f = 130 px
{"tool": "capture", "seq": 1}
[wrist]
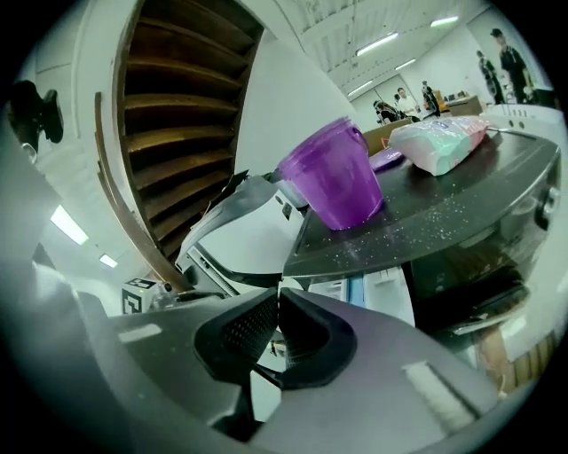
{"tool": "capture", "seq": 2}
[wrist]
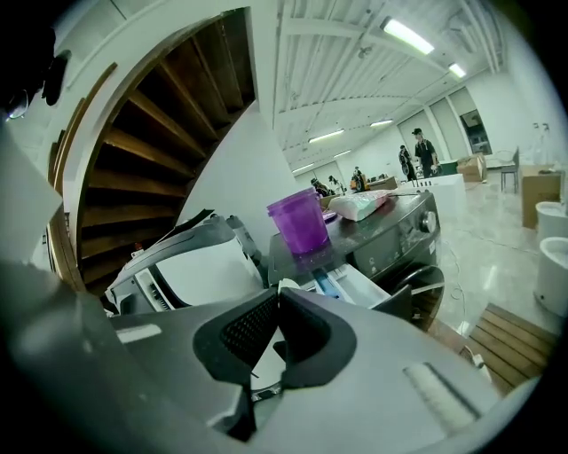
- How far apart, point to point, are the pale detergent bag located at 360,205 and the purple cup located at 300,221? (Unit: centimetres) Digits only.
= 20.5
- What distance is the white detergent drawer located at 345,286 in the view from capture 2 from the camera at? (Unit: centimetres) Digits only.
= 25.5
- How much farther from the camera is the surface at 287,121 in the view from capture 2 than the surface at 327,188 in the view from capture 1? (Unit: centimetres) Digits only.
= 217.1
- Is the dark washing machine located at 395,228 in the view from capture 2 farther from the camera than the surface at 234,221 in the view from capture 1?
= No
